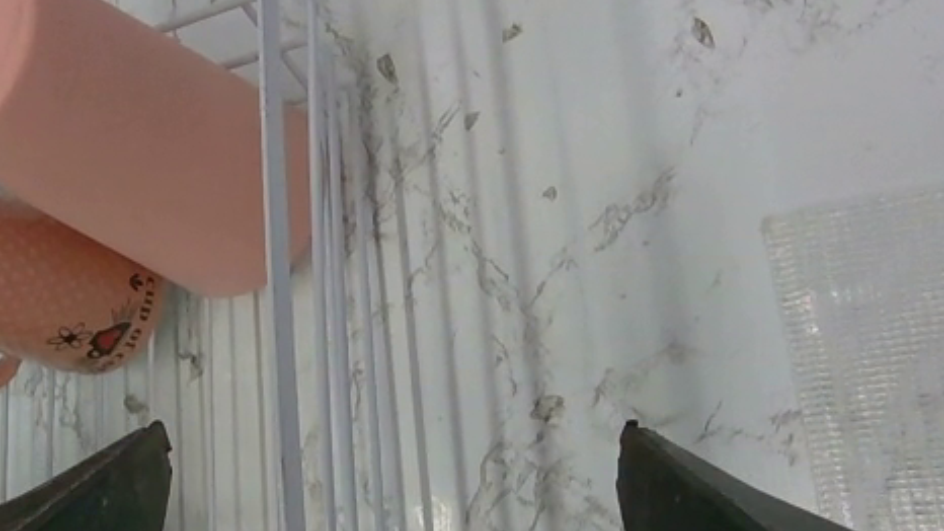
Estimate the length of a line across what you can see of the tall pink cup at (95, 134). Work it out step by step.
Real size ≈ 6.5 cm
Endpoints: (51, 214), (153, 32)
Size in the image = √((153 − 51)² + (214 − 32)²) = 209 px
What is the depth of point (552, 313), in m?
0.30
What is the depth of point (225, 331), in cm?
35.3
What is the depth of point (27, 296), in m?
0.28
